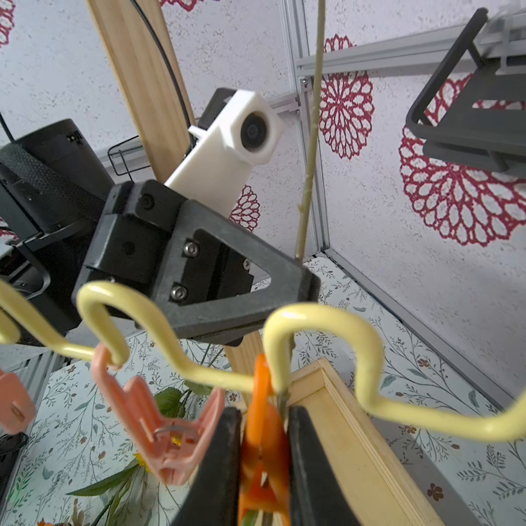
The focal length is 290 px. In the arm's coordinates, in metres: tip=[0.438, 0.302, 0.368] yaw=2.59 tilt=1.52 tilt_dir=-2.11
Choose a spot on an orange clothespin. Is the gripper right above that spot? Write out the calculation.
Orange clothespin: pixel (263, 448)
Where the gripper would land: (265, 425)
Gap right in the image ≈ 0.002 m
Gap up in the image ≈ -0.014 m
Image right, in the arm's axes = (cos(yaw), sin(yaw)) = (cos(2.59), sin(2.59)) = (-0.852, 0.524)
Image up, in the arm's axes = (-sin(yaw), cos(yaw)) = (-0.524, -0.852)
Move = gap right × image right + gap up × image up = 0.002 × (-0.852, 0.524) + (-0.014) × (-0.524, -0.852) = (0.006, 0.013) m
New position = tip + move = (0.438, 0.302) + (0.006, 0.013) = (0.444, 0.315) m
Length of the move = √(0.006² + 0.013²) = 0.014 m
Lined up (within 0.02 m)? 0.014 < 0.02, so yes
